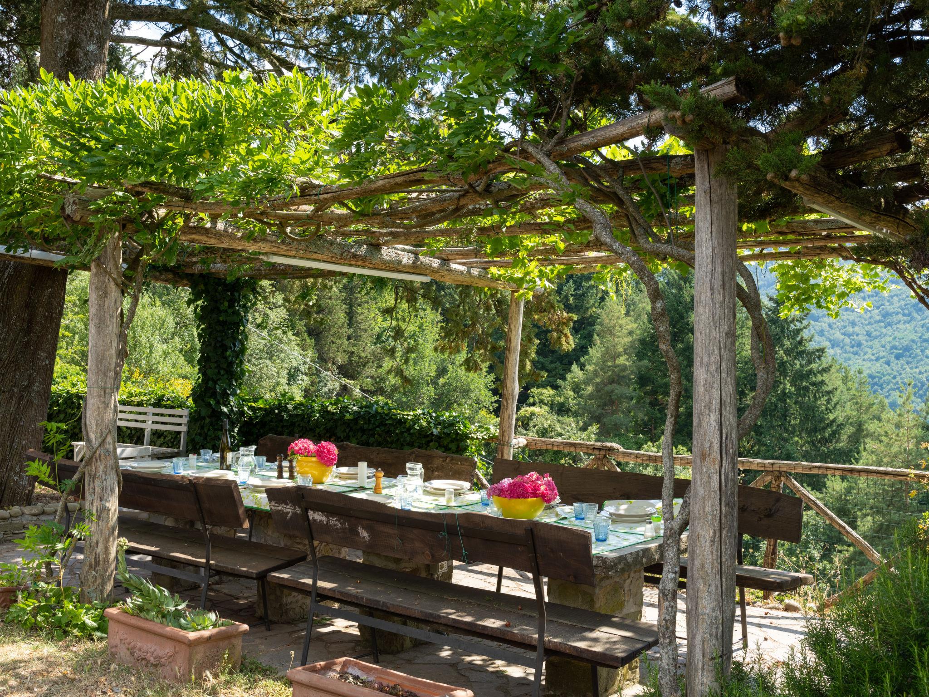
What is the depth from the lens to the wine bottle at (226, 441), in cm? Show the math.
Opposite edges: (225, 419), (225, 469)
Real size parallel to the image plane ≈ 36.7 cm
Size in the image = 469 - 419 = 50 px
Focal length ≈ 760 px
Depth = focal length × real size / size in the image = 760 × 36.7 / 50 = 557.8 cm
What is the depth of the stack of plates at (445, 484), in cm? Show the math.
Opposite edges: (423, 486), (469, 488)
Real size parallel to the image plane ≈ 29.0 cm
Size in the image = √((469 - 423)² + (488 - 486)²) = 46 px
Depth = focal length × real size / size in the image = 760 × 29.0 / 46 = 479.1 cm
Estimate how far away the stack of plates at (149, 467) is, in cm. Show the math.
Opposite edges: (125, 466), (167, 466)
Real size parallel to the image plane ≈ 29.8 cm
Size in the image = 167 - 125 = 42 px
Depth = focal length × real size / size in the image = 760 × 29.8 / 42 = 539.2 cm
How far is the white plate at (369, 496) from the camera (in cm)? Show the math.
Opposite edges: (349, 493), (392, 503)
Real size parallel to the image plane ≈ 26.2 cm
Size in the image = √((392 - 349)² + (503 - 493)²) = 44 px
Depth = focal length × real size / size in the image = 760 × 26.2 / 44 = 452.5 cm
